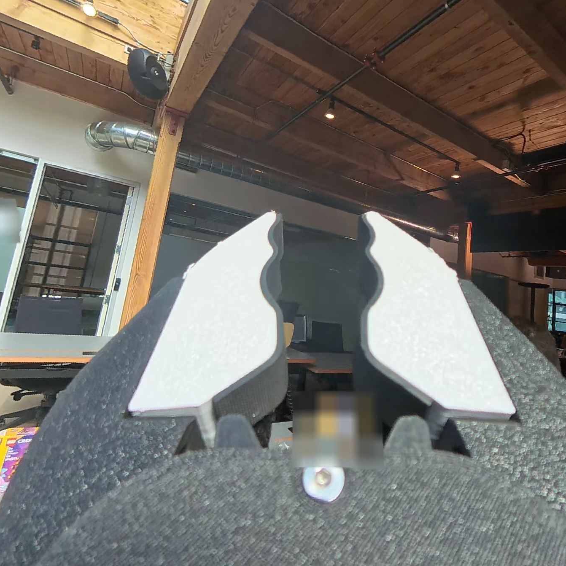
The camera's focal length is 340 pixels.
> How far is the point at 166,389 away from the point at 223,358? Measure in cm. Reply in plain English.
About 1.2 centimetres.
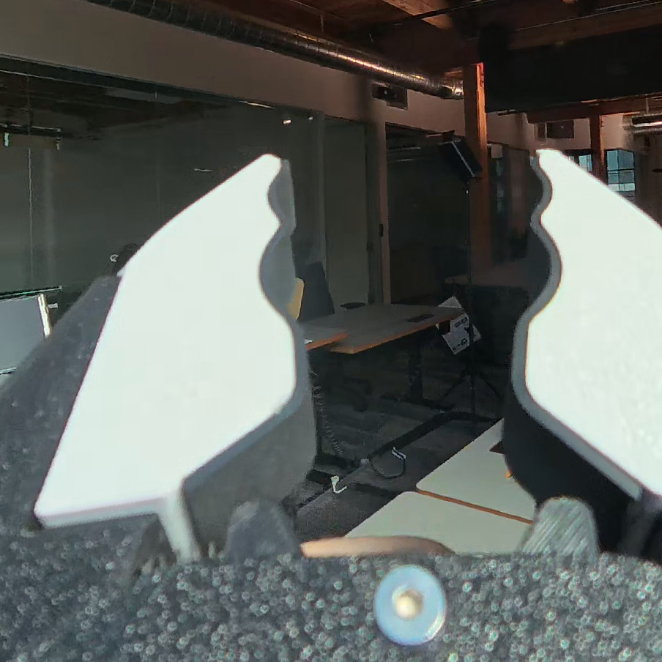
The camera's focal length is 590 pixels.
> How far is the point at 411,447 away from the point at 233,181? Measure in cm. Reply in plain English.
About 364.9 centimetres.
